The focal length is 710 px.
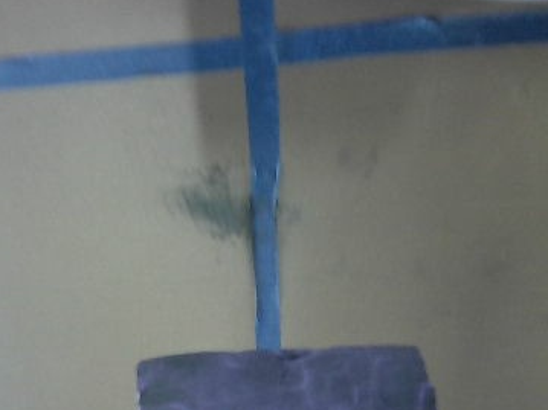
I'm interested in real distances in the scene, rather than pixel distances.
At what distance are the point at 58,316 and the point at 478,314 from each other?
167mm

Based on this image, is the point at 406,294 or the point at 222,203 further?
the point at 406,294

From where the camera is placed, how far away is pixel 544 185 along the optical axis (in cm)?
25.1

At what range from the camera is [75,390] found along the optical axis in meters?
0.294

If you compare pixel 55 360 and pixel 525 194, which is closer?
pixel 525 194

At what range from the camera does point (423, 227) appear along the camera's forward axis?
25.8 centimetres

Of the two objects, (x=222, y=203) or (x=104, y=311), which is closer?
(x=222, y=203)

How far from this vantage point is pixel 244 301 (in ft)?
0.893

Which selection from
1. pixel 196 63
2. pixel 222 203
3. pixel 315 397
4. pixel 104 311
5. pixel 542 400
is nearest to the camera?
pixel 315 397

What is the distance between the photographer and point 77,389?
0.293 metres

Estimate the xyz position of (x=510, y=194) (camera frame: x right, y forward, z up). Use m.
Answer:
(0.083, 0.253, 0.004)

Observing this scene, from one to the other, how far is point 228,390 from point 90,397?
18.8cm

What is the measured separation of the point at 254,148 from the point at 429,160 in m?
0.060

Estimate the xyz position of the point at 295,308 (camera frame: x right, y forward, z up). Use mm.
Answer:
(8, 277, -41)

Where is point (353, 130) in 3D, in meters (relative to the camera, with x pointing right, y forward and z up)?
(0.026, 0.233, 0.024)

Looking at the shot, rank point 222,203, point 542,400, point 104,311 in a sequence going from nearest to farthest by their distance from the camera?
point 222,203
point 104,311
point 542,400

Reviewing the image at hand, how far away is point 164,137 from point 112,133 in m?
0.017

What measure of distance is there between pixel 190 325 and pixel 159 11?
126 mm

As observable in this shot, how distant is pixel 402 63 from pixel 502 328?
0.130 m

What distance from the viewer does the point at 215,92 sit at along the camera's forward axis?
221mm

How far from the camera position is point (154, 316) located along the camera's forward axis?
273 millimetres

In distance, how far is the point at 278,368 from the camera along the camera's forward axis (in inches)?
5.26

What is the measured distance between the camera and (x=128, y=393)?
29.8 cm
